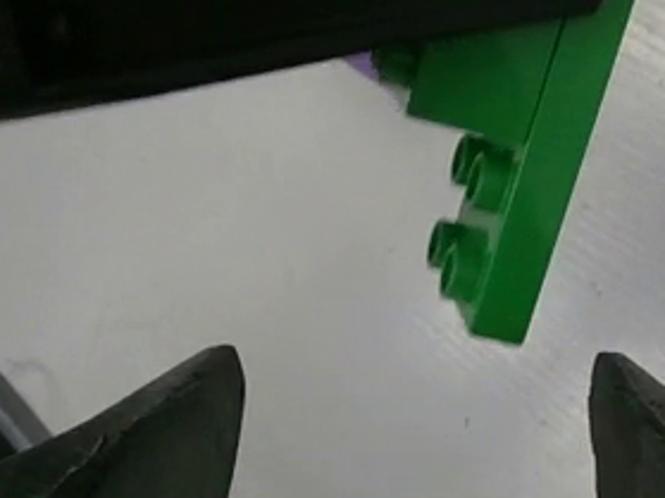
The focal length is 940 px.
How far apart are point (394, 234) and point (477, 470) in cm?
10.4

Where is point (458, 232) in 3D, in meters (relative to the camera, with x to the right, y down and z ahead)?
(0.022, -0.003, 0.157)

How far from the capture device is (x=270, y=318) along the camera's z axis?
1.442 ft

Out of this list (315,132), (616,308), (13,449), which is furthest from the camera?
(13,449)

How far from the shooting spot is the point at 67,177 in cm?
53.7

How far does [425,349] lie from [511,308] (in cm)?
24.0

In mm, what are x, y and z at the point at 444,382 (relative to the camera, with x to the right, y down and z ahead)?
(46, 54, 379)

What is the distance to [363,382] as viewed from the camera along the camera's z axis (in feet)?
1.327

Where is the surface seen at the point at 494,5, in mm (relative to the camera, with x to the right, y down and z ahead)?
(22, -33, 126)

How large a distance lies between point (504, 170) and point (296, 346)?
29.2 centimetres

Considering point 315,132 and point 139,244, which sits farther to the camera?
point 139,244

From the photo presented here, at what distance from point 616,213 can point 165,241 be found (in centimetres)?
24.0

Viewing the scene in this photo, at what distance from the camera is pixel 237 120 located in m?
0.460

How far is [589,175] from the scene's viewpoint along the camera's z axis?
1.130ft

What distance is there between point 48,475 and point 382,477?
0.313 metres

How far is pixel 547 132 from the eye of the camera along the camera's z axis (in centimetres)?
13.8

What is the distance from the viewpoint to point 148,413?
115mm

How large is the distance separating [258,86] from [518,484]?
22.2cm

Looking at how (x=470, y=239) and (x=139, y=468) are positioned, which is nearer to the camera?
(x=139, y=468)

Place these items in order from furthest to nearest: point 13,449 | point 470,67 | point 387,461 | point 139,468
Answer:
point 13,449 > point 387,461 > point 470,67 > point 139,468

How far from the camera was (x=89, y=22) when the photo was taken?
0.392 feet

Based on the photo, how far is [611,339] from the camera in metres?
0.335

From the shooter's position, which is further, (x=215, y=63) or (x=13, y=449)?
(x=13, y=449)
